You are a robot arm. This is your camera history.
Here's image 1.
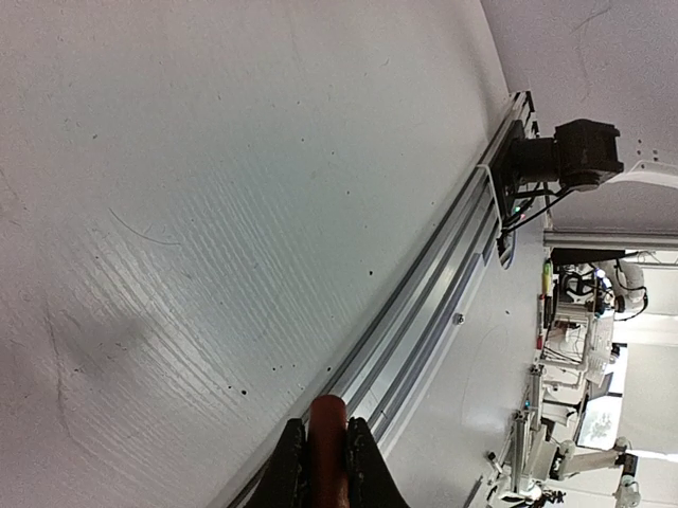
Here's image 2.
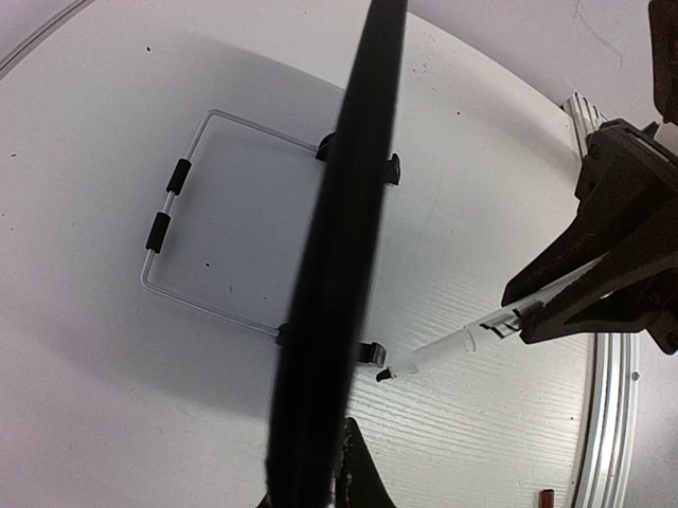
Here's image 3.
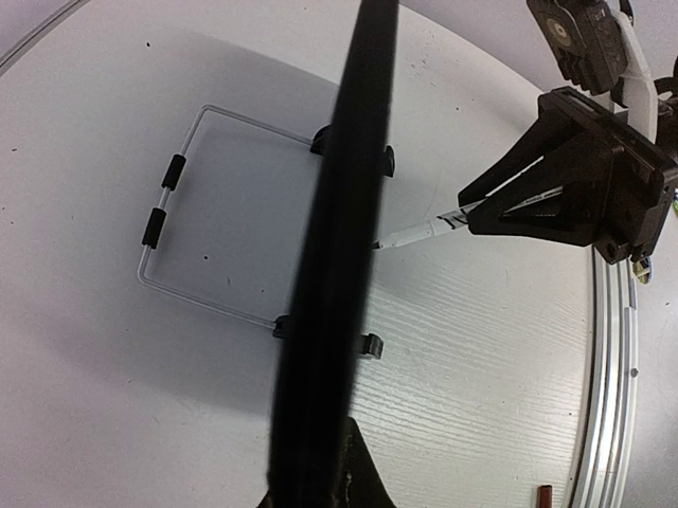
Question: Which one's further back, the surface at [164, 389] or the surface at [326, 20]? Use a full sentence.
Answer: Of the surface at [164, 389] and the surface at [326, 20], the one farther from the camera is the surface at [326, 20].

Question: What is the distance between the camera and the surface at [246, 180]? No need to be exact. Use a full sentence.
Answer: The z-distance from the camera to the surface at [246, 180] is 276 millimeters.

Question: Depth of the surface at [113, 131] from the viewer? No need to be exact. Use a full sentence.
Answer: The z-distance from the camera to the surface at [113, 131] is 258 millimeters.

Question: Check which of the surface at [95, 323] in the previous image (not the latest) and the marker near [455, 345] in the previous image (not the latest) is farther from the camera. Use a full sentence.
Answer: Between the surface at [95, 323] in the previous image (not the latest) and the marker near [455, 345] in the previous image (not the latest), the one lying at greater depth is the surface at [95, 323] in the previous image (not the latest).

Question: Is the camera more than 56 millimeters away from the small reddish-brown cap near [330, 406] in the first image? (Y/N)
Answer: Y

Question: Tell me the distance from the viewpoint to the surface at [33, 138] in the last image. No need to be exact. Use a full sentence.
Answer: The camera is separated from the surface at [33, 138] in the last image by 234 millimeters.

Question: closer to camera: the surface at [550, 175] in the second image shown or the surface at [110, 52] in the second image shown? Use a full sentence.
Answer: Of the surface at [550, 175] in the second image shown and the surface at [110, 52] in the second image shown, the lower depth value goes to the surface at [110, 52] in the second image shown.

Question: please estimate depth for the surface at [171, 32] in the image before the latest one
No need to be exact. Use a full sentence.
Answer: The range from the camera to the surface at [171, 32] in the image before the latest one is 320 millimeters.

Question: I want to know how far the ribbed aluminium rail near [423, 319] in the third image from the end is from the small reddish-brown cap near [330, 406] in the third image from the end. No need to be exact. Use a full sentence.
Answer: The Euclidean distance from the ribbed aluminium rail near [423, 319] in the third image from the end to the small reddish-brown cap near [330, 406] in the third image from the end measures 201 millimeters.

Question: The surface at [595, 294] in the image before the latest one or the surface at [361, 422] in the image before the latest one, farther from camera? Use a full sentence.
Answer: Of the pair the surface at [595, 294] in the image before the latest one and the surface at [361, 422] in the image before the latest one, the one farther out is the surface at [361, 422] in the image before the latest one.

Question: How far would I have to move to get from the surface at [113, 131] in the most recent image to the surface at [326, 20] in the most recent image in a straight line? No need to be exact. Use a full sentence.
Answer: The distance of the surface at [113, 131] in the most recent image from the surface at [326, 20] in the most recent image is about 288 millimeters.

